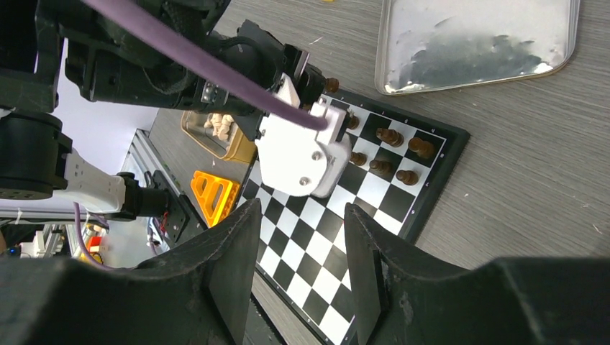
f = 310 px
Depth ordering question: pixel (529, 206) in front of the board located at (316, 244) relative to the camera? yes
